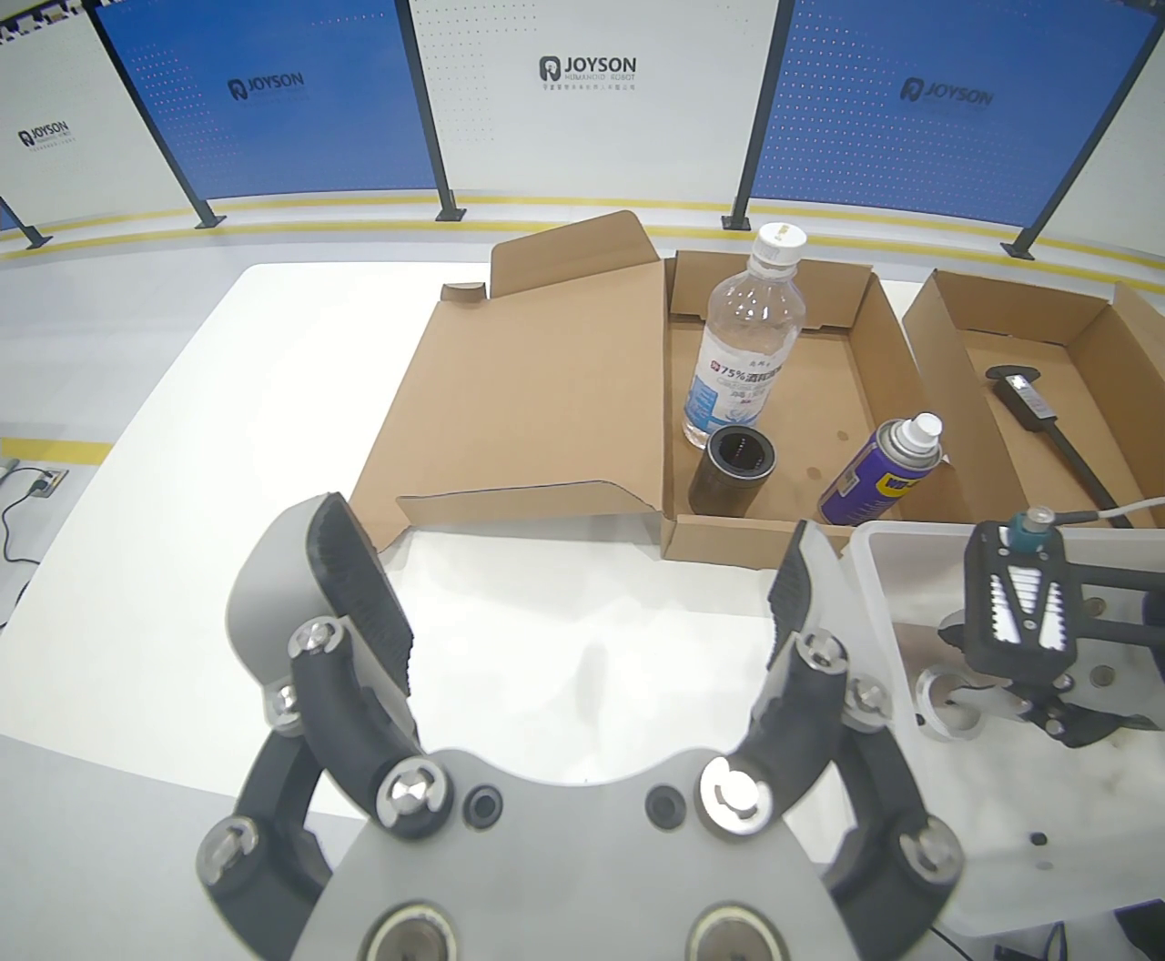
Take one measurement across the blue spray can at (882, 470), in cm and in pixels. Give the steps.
Real size ≈ 4.3 cm
Edges: (862, 447), (904, 494)
Apparent size = √((904 − 862)² + (494 − 447)²) = 63 px
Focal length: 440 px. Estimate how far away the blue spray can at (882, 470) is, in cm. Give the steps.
Depth = focal length × real size ÷ apparent size = 440 × 4.3 ÷ 63 = 30.0 cm
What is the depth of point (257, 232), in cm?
230.7
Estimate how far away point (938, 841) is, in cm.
6.0
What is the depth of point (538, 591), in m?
0.340
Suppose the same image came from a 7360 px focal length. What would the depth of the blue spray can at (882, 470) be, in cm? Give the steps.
Depth = focal length × real size ÷ apparent size = 7360 × 4.3 ÷ 63 = 502.3 cm
